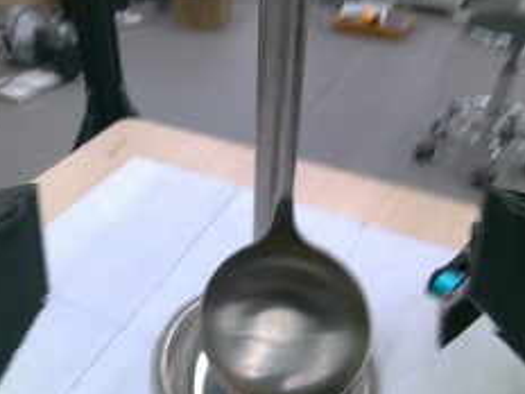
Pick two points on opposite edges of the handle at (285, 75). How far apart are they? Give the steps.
Physical span ≈ 1.8 cm
Opposite edges: (259, 75), (302, 76)
Span in pixels = √((302 - 259)² + (76 - 75)²) = 43 px
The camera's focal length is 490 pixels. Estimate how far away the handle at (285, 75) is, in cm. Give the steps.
Depth = focal length · physical span / span in pixels = 490 · 1.8 / 43 = 20.5 cm
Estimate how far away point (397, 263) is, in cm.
40.2
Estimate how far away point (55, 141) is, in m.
1.823
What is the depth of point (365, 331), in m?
0.193
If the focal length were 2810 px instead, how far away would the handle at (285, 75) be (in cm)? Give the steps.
Depth = focal length · physical span / span in pixels = 2810 · 1.8 / 43 = 117.6 cm
